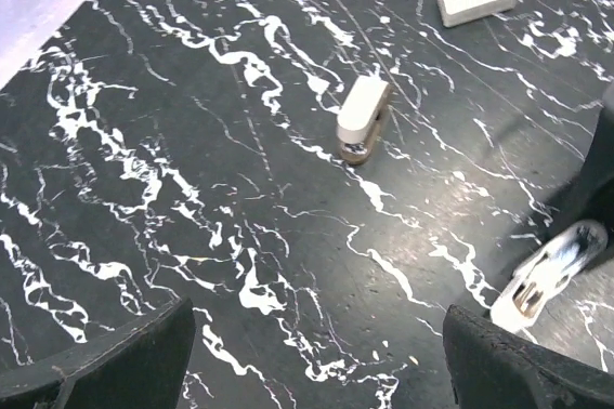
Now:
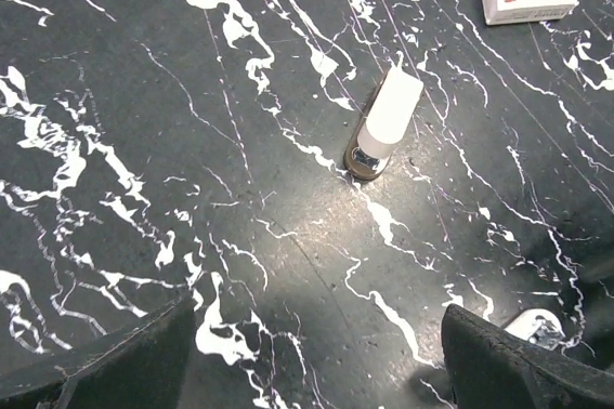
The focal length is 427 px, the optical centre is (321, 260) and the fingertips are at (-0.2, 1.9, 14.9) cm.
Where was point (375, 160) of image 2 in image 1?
[357, 146]
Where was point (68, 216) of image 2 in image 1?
[152, 221]
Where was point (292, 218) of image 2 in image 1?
[303, 201]
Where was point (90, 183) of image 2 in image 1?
[165, 196]
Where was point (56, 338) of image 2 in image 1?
[149, 304]
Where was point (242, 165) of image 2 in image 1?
[264, 168]
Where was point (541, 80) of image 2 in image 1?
[500, 61]
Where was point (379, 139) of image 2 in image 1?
[348, 128]
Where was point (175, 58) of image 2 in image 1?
[215, 102]
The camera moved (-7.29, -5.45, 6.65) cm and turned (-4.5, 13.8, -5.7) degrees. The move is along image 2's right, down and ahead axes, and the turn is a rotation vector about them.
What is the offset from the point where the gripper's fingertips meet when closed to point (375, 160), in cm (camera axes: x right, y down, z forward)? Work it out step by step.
In image 1: (357, 146)
Lens distortion: small
Without the rotation = (357, 146) rotated by (4.5, -13.8, 5.7) degrees = (267, 107)
Disparity in x = 267 - 375 = -108 px
Pixels from centre = 267 - 321 = -54 px
Depth = (focal length · move right - pixels from centre · move ahead) / disparity = (427 · (-7.29) - (-54) · 6.65) / (-108) = (-3112.83 - (-359.1)) / (-108) = -2753.73 / (-108) = 25.5 cm
Right of the camera = (x - centre x) · depth / focal length = (375 - 321) · 25.5 / 427 = 3.2 cm
Down from the camera = (y - centre y) · depth / focal length = (160 - 260) · 25.5 / 427 = -6.0 cm
From the fingertips = (right, down, depth) - fingertips = (3.2, -6.0, 25.5) - (-0.2, 1.9, 14.9) = (3.4, -7.9, 10.6) cm
Between the fingers? no
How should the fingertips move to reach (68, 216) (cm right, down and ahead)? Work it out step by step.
In image 1: (152, 221)
Lens distortion: small
Without the rotation = (152, 221) rotated by (4.5, -13.8, 5.7) degrees = (22, 154)
Disparity in y = 154 - 216 = -62 px
Pixels from centre = 154 - 260 = -106 px
Depth = (focal length · move down - pixels from centre · move ahead) / disparity = (427 · (-5.45) - (-106) · 6.65) / (-62) = (-2327.15 - (-704.9)) / (-62) = -1622.25 / (-62) = 26.2 cm
Right of the camera = (x - centre x) · depth / focal length = (68 - 321) · 26.2 / 427 = -15.5 cm
Down from the camera = (y - centre y) · depth / focal length = (216 - 260) · 26.2 / 427 = -2.7 cm
From the fingertips = (right, down, depth) - fingertips = (-15.5, -2.7, 26.2) - (-0.2, 1.9, 14.9) = (-15.3, -4.6, 11.3) cm
Between the fingers? no
